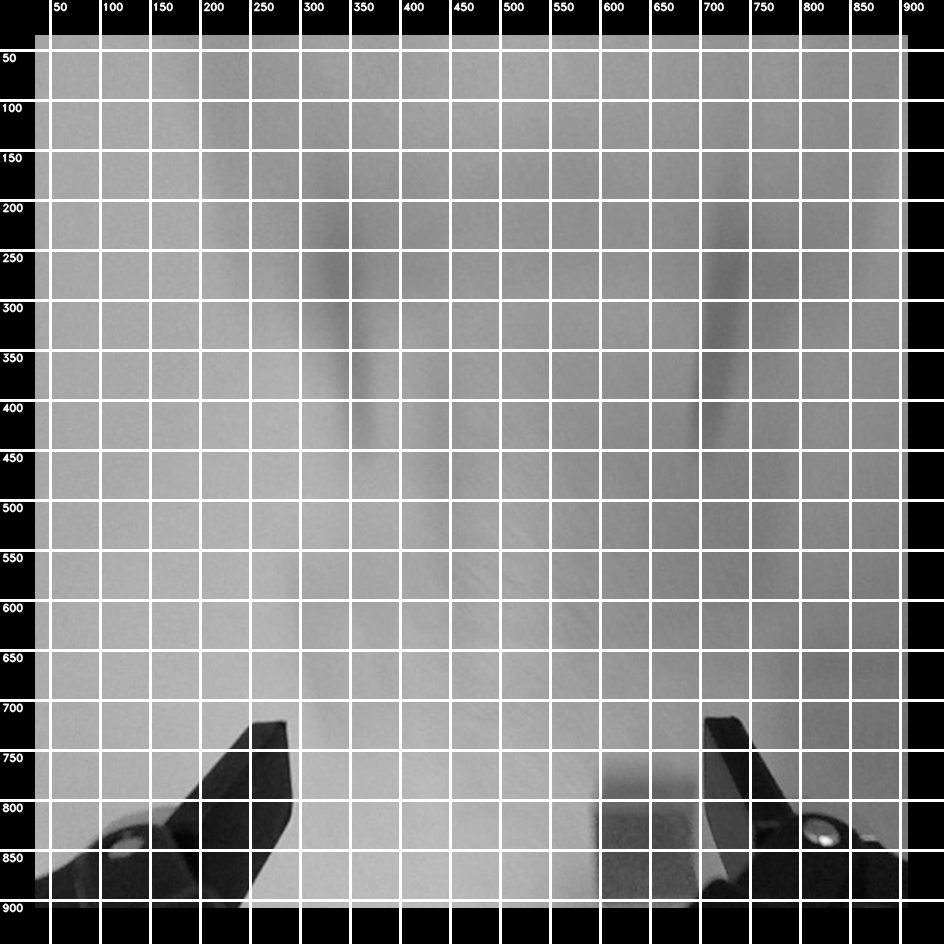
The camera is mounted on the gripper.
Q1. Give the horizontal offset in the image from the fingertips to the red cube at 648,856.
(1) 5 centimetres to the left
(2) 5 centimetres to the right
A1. 2

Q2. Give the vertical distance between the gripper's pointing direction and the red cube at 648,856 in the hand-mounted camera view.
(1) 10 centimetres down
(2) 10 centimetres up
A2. 1

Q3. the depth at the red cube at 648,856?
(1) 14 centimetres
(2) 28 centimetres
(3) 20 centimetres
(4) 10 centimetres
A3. 2

